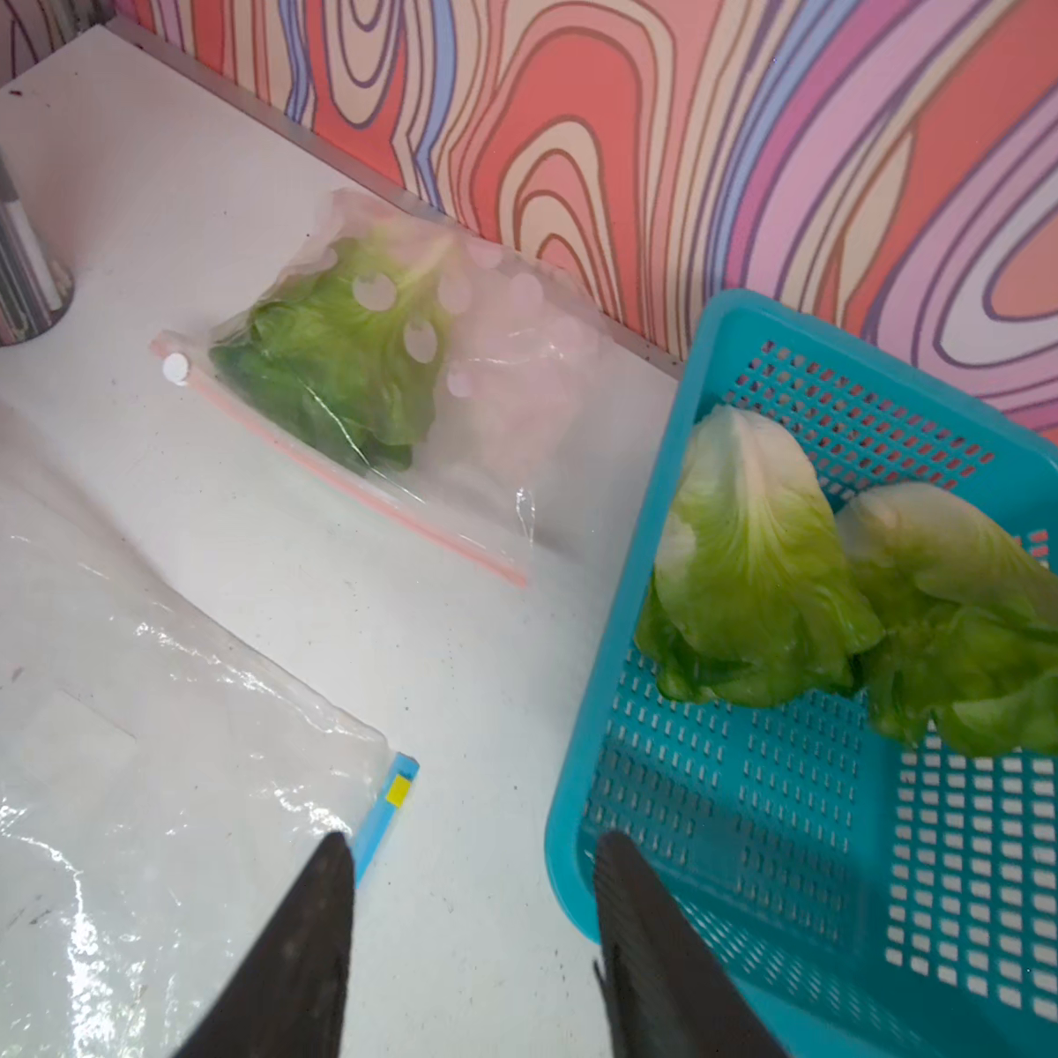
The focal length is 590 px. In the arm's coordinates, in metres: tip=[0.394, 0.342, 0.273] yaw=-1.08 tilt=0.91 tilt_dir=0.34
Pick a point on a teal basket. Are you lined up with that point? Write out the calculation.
Teal basket: at (897, 887)
Spot straight below the gripper: (382, 832)
Error right in the image ≈ 0.300 m
Error up in the image ≈ -0.024 m
Image right, in the arm's axes = (cos(yaw), sin(yaw)) = (cos(-1.08), sin(-1.08)) = (0.471, -0.882)
Image up, in the arm's axes = (-sin(yaw), cos(yaw)) = (0.882, 0.471)
Move = error right · image right + error up · image up = 0.300 · (0.471, -0.882) + (-0.024) · (0.882, 0.471) = (0.120, -0.276) m
Goal = tip + move = (0.394, 0.342) + (0.120, -0.276) = (0.514, 0.066) m
Distance to move = √(0.120² + (-0.276)²) = 0.301 m
Lined up (within 0.02 m)? 0.301 ≥ 0.02, so no
